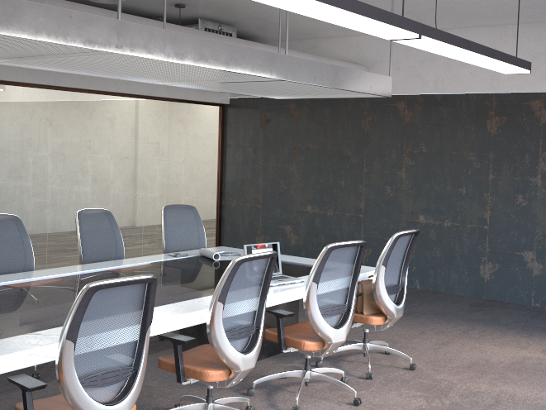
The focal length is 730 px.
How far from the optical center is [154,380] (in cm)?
558

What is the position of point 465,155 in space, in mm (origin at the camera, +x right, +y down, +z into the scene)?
(2414, -616, 9078)

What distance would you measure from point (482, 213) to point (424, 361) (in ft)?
10.8

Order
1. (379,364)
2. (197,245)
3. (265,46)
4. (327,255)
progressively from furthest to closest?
(265,46) → (197,245) → (379,364) → (327,255)

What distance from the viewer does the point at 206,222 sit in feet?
37.5

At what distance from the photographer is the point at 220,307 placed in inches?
166

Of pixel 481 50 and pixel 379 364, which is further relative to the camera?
pixel 379 364

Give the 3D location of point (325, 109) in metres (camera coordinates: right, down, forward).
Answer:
(0.74, -1.36, 10.35)

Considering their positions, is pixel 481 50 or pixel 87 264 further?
pixel 87 264

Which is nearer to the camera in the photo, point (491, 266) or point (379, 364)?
point (379, 364)

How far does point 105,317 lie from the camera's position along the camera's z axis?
11.4ft

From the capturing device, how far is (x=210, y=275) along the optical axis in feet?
19.2

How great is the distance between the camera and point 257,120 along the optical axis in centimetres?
1112

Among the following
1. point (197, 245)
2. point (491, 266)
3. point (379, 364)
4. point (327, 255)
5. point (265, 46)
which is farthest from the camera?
point (491, 266)

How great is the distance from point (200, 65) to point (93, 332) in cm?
208

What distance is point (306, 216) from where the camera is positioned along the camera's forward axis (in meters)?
10.6

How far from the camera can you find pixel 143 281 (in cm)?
342

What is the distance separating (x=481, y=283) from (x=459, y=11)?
3316 mm

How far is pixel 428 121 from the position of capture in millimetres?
9375

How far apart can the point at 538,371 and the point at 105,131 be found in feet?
20.5

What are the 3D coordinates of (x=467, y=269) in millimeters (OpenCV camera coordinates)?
(2452, 805, 9126)

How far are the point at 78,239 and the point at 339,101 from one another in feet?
15.9

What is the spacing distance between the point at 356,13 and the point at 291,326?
2586 mm
